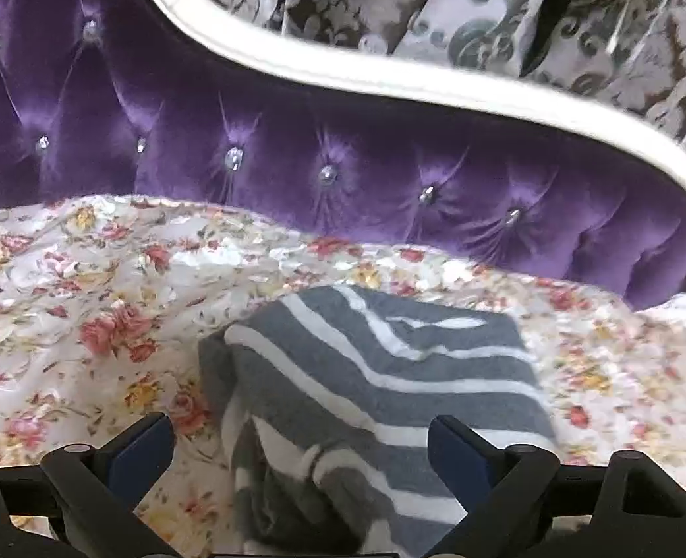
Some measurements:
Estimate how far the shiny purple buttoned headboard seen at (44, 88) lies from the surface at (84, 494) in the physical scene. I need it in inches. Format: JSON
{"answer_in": 16.9}
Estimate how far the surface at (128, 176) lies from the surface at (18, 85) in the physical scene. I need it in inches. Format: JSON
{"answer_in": 5.7}
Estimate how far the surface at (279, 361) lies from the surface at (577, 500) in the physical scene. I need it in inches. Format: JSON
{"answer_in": 7.0}
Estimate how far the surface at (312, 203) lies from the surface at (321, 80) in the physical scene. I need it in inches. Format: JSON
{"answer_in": 4.8}
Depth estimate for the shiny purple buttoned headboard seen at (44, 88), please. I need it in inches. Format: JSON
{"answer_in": 14.4}
